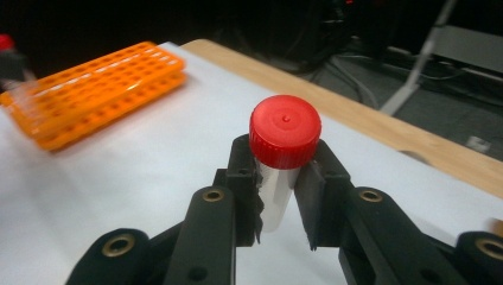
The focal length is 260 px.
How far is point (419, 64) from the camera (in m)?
1.423
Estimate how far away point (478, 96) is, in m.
1.503
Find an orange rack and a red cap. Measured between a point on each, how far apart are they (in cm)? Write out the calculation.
Orange rack: at (84, 96), depth ~ 35.9 cm
Red cap: at (285, 121), depth ~ 7.9 cm
Offset in the image plane ~ 25.0 cm
Depth offset = 35.9 - 7.9 = 28.0 cm
Total distance = sqrt(offset in the image plane**2 + depth offset**2) = sqrt(25.0**2 + 28.0**2) = 37.5 cm
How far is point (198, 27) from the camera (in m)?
1.455
